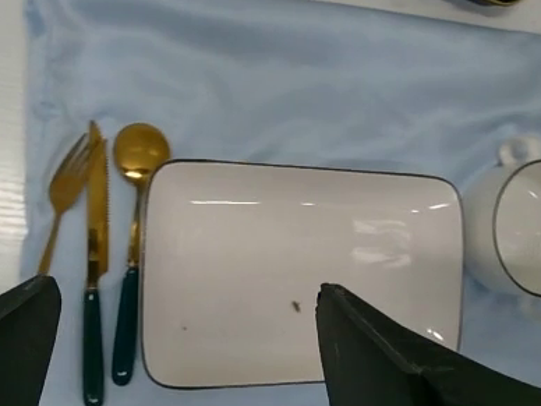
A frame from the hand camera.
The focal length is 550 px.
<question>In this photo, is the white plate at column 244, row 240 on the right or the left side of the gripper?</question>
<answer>right</answer>
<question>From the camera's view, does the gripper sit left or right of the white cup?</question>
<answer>left</answer>
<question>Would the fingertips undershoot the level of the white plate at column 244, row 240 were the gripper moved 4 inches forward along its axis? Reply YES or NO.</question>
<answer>YES</answer>
